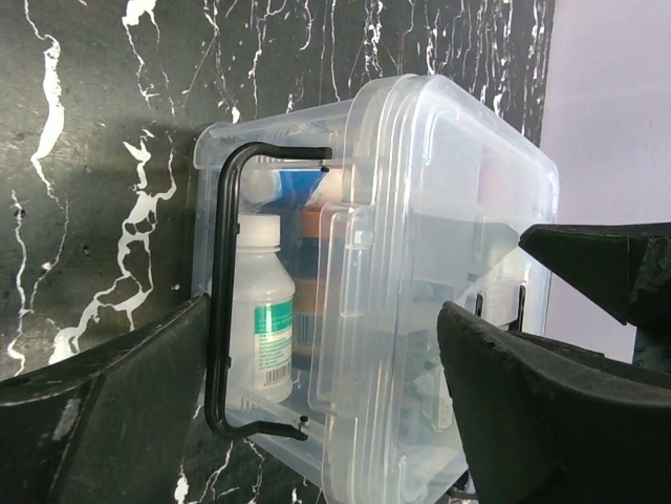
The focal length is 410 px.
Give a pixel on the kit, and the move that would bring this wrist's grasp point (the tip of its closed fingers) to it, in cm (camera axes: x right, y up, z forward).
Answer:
[419, 263], offset (3.5, 1.6, -0.2)

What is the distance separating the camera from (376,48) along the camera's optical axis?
0.328m

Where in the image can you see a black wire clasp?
(222, 294)

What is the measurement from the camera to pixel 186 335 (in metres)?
0.122

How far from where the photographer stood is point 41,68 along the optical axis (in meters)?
0.161

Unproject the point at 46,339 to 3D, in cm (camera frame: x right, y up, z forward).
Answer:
(-11.9, -3.6, 17.2)

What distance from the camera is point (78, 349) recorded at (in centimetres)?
18.2

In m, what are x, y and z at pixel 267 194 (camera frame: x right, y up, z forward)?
(-0.032, 0.033, 0.223)

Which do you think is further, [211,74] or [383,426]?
[211,74]

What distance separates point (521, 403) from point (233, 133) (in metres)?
0.170

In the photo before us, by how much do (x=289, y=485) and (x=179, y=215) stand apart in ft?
0.713

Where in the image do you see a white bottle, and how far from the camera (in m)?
(262, 315), 0.204 m

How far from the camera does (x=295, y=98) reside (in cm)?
26.6

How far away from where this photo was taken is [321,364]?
0.137 meters

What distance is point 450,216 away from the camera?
0.161 meters

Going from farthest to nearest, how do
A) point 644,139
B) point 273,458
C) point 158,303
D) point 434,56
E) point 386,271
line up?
point 644,139, point 434,56, point 273,458, point 158,303, point 386,271

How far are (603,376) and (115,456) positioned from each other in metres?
0.099

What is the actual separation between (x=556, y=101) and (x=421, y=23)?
50.8 centimetres

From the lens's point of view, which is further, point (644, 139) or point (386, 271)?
point (644, 139)

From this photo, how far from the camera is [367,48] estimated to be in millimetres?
319
